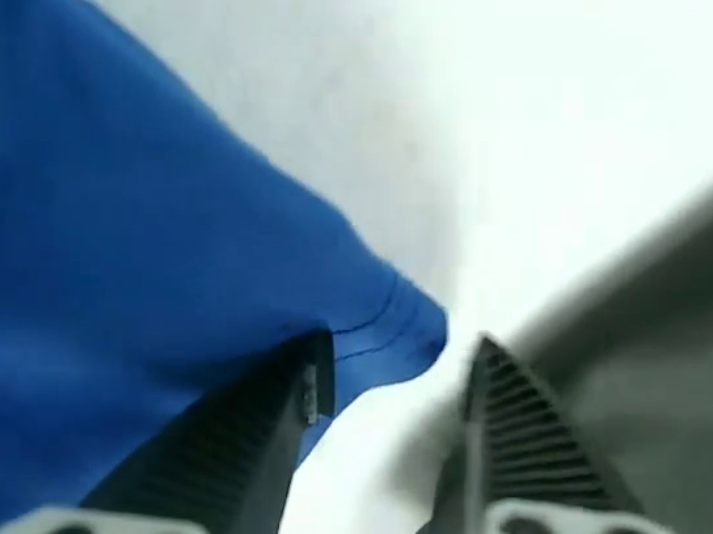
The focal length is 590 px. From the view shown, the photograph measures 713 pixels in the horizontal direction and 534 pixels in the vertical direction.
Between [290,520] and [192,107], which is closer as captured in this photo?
[192,107]

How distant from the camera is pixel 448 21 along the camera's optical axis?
0.382 feet

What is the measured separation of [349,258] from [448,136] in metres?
0.032

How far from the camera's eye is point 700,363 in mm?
147

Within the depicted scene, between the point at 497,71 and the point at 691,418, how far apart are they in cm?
10.1

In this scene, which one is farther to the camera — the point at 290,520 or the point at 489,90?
the point at 290,520

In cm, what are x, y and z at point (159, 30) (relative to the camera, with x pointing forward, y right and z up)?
(11.1, -3.7, 4.5)

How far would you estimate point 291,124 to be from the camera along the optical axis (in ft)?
0.389

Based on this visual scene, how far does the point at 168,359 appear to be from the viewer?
0.130 metres

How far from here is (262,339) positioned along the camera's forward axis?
13.0 cm

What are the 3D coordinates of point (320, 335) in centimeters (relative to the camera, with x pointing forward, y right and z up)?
(12.7, -0.8, -1.5)

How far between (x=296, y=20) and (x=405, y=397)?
87 millimetres

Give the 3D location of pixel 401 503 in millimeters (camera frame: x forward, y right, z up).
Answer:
(153, 11, -60)

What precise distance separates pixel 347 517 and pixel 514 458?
0.076 meters

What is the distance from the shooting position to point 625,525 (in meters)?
0.076

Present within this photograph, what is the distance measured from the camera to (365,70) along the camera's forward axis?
0.117 meters

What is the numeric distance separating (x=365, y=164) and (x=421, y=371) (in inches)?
1.97

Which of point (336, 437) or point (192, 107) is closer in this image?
point (192, 107)

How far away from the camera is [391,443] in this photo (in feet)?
0.481

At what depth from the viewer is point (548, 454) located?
0.299ft

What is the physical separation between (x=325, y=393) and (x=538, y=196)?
0.062 metres
